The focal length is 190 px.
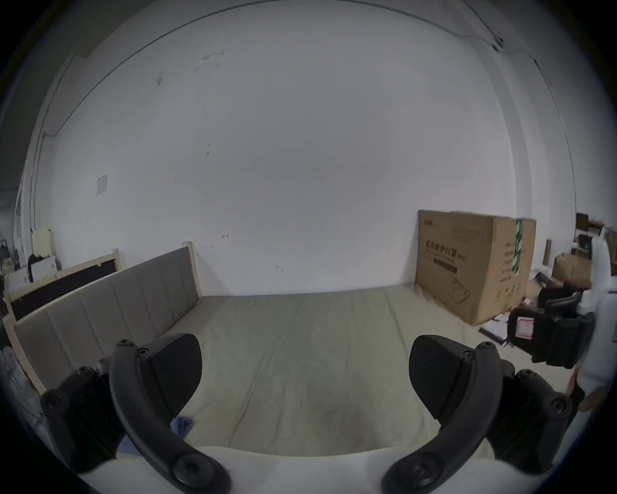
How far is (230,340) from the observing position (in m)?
0.704

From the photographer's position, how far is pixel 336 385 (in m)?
0.473

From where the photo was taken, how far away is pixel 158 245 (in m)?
1.113

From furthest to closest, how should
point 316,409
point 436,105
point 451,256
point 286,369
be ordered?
1. point 436,105
2. point 451,256
3. point 286,369
4. point 316,409

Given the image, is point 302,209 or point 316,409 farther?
point 302,209

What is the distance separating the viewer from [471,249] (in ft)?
2.145

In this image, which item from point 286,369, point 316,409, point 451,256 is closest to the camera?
point 316,409

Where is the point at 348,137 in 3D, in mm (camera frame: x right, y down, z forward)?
(249, -667, 1009)

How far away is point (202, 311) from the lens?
94.4cm

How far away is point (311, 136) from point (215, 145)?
62.1 centimetres

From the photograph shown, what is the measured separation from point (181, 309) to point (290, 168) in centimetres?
104.9

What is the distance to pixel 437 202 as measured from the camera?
1.089 meters

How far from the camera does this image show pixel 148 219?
107.5 cm

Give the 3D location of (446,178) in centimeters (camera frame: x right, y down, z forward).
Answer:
(99.1, -48.7, 104.8)

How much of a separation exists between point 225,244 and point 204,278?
0.302 metres

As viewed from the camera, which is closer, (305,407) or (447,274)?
(305,407)

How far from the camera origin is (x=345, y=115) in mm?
975

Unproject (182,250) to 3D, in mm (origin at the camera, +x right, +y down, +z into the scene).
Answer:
(-781, 21, 994)

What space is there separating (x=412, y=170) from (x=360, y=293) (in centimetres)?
87.0

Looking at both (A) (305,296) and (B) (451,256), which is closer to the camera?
(B) (451,256)

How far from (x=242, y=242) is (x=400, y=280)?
108.7 centimetres

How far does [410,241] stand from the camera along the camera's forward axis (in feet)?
3.761

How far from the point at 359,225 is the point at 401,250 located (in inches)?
13.62
